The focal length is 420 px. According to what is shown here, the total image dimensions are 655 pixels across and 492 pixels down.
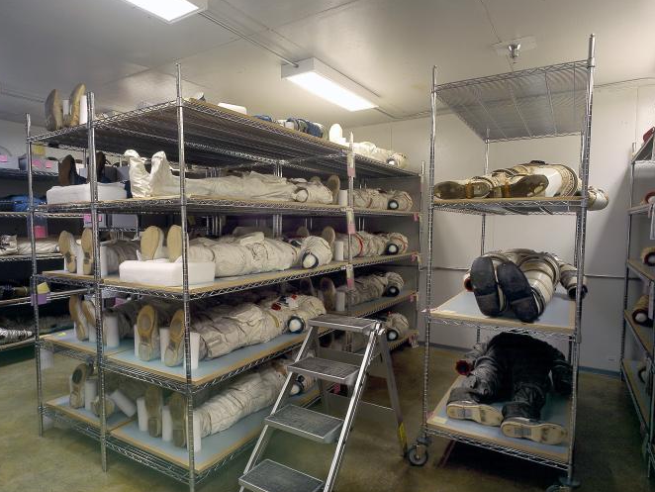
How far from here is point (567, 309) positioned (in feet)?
9.70

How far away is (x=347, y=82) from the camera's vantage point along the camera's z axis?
3.79 meters

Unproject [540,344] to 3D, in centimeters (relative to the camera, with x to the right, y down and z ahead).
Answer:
(153, 71, 329)

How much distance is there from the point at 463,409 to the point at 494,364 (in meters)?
0.50

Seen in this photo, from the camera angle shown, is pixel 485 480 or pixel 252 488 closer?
pixel 252 488

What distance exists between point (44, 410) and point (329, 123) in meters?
4.44

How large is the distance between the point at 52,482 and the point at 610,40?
15.6 feet

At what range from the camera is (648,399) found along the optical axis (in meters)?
3.34

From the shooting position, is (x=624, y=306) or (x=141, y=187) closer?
(x=141, y=187)

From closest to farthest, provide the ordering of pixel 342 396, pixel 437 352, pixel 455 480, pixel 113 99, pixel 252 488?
pixel 252 488, pixel 455 480, pixel 342 396, pixel 113 99, pixel 437 352

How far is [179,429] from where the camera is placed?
241cm

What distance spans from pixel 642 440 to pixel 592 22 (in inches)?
115

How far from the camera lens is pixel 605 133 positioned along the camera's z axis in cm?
444

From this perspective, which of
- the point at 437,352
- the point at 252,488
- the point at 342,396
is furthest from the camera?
the point at 437,352

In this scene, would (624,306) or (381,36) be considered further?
(624,306)

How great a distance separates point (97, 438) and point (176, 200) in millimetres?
1766

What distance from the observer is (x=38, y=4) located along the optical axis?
2.30m

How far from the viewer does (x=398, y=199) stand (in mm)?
4799

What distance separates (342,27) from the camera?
280 centimetres

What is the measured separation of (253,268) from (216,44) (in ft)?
5.49

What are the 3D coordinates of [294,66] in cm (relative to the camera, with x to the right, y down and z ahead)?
(-29, -145, 334)

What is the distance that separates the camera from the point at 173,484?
8.11 ft

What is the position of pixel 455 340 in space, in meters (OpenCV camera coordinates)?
(1.49, 1.12, 5.25)
